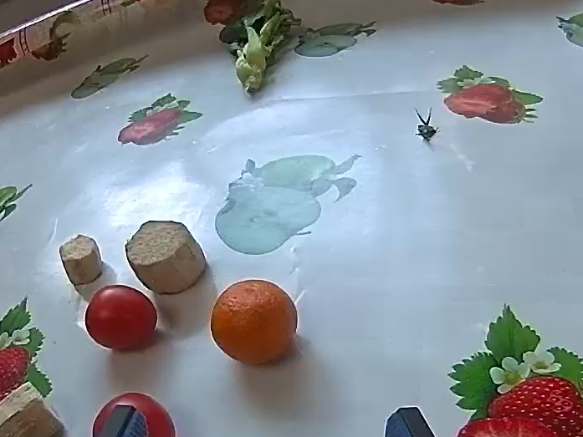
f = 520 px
Query: If a visual-servo error is the small red fruit at (122, 317)'s pixel position minus the orange at (252, 321)'s, does the x part of that error point left or right?
Result: left
Query: Switching this landscape shot to portrait by rotating it 90 degrees to the right, is the orange at (252, 321) below or above the small red fruit at (122, 317)?
Result: below
